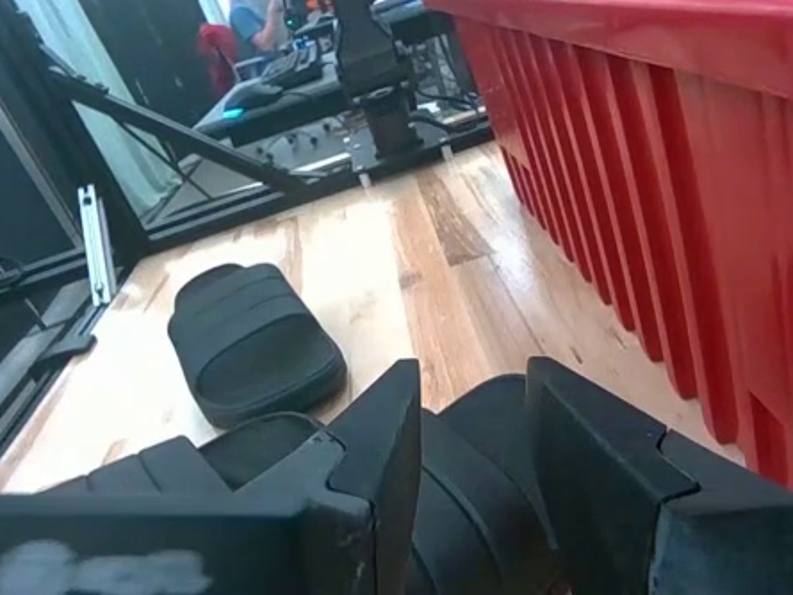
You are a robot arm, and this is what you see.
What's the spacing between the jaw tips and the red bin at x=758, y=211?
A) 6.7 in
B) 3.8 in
B
